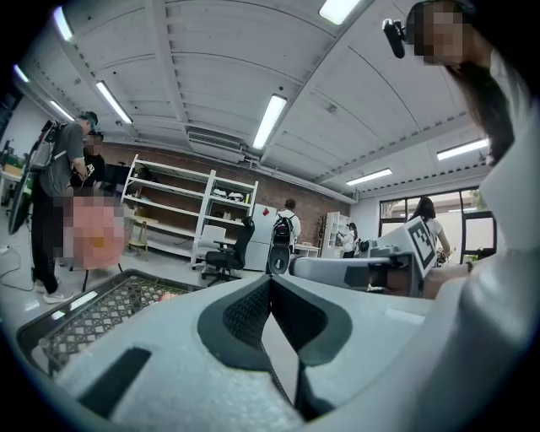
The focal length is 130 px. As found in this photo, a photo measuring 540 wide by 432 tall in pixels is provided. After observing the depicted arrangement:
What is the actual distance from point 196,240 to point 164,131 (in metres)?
3.091

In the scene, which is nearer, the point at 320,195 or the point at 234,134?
the point at 234,134

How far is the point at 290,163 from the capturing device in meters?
3.517

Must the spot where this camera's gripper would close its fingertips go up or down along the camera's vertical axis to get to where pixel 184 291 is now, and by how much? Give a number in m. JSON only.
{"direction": "down", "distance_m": 0.319}

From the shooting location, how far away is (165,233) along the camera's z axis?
8.818ft

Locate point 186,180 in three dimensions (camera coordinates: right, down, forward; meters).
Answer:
(-2.221, -0.857, 2.982)

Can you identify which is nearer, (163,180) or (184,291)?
(184,291)

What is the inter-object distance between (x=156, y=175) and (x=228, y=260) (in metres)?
3.177

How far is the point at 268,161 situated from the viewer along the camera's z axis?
364.3 centimetres

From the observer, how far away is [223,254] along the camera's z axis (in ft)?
6.438

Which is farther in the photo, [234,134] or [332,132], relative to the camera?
[234,134]

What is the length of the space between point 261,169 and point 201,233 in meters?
2.234

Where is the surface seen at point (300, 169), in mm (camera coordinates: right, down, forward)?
(930, -1351, 3727)

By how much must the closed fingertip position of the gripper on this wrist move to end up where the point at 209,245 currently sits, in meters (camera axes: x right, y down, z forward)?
(-1.229, 0.592, 2.267)

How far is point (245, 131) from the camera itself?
8.111 ft

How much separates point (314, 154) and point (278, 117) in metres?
1.348

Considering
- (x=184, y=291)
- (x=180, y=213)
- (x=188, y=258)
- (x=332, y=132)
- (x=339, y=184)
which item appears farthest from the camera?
(x=339, y=184)

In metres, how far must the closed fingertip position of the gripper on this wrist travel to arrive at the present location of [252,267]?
2.972

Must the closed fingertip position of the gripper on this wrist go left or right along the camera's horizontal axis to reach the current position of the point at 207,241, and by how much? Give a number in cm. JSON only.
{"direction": "left", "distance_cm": 126.1}

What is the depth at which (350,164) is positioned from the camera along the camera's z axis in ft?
9.299

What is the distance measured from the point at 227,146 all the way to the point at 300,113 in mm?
1749

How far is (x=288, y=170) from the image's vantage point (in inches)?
157.45

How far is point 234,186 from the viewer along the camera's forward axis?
3048 mm

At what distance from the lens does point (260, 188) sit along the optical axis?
365.0cm

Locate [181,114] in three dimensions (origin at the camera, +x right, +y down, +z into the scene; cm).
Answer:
(-175.9, -196.7, 183.9)

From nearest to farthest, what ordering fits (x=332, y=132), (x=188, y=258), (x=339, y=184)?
(x=332, y=132) → (x=188, y=258) → (x=339, y=184)

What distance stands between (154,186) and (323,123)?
3.913 meters
